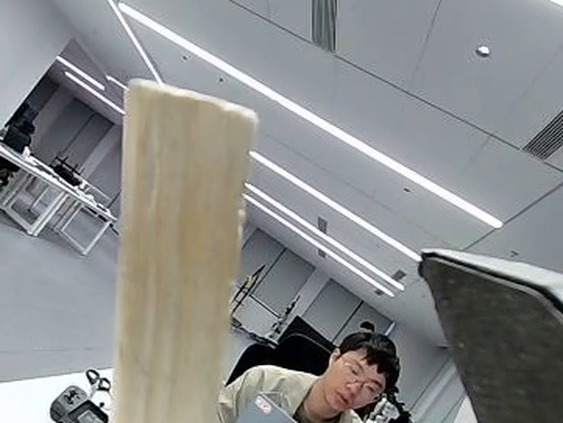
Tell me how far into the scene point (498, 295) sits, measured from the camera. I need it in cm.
8 centimeters.

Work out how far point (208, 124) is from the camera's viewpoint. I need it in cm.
7 centimeters.

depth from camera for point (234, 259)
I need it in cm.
8 centimeters.

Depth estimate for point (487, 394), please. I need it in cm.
8 centimeters.

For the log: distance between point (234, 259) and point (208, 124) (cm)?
2 centimeters.

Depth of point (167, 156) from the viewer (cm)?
7 centimeters.

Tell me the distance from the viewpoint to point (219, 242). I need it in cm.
7 centimeters.

